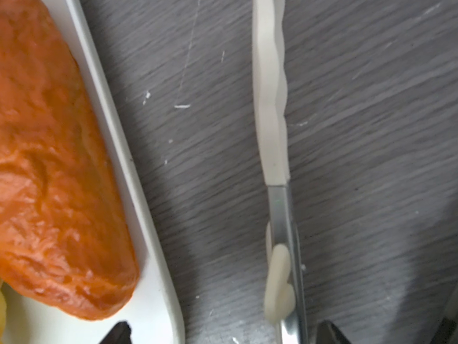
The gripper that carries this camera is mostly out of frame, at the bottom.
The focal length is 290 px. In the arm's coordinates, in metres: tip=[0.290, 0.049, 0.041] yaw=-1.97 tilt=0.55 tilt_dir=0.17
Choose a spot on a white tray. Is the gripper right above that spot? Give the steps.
White tray: pixel (49, 341)
Going straight down, the gripper lands at: (246, 294)
Error right in the picture ≈ -0.100 m
Error up in the picture ≈ -0.031 m
Picture right, in the arm's axes = (cos(yaw), sin(yaw)) = (cos(-1.97), sin(-1.97)) = (-0.389, -0.921)
Picture up, in the arm's axes = (-sin(yaw), cos(yaw)) = (0.921, -0.389)
Move = error right × picture right + error up × picture up = -0.100 × (-0.389, -0.921) + (-0.031) × (0.921, -0.389) = (0.010, 0.104) m
Goal = tip + move = (0.290, 0.049) + (0.010, 0.104) = (0.300, 0.153) m
Length of the move = √(0.010² + 0.104²) = 0.104 m
Lined up (within 0.02 m)? 0.104 ≥ 0.02, so no
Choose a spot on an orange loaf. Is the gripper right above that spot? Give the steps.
Orange loaf: pixel (2, 181)
Going straight down, the gripper lands at: (246, 294)
Error right in the picture ≈ -0.071 m
Error up in the picture ≈ 0.046 m
Picture right, in the arm's axes = (cos(yaw), sin(yaw)) = (cos(-1.97), sin(-1.97)) = (-0.389, -0.921)
Picture up, in the arm's axes = (-sin(yaw), cos(yaw)) = (0.921, -0.389)
Move = error right × picture right + error up × picture up = -0.071 × (-0.389, -0.921) + 0.046 × (0.921, -0.389) = (0.070, 0.047) m
Goal = tip + move = (0.290, 0.049) + (0.070, 0.047) = (0.360, 0.096) m
Length of the move = √(0.070² + 0.047²) = 0.084 m
Lined up (within 0.02 m)? 0.084 ≥ 0.02, so no
